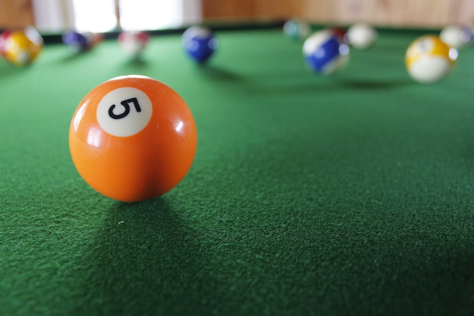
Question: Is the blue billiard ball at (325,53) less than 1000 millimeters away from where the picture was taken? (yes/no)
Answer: yes

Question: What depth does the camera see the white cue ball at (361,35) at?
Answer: 100.0 centimeters

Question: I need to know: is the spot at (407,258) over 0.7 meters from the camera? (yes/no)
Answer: no

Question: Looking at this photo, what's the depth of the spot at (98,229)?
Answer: 42.8 centimeters

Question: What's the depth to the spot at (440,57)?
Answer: 69.1 centimeters

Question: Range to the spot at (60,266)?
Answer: 40.2 centimeters

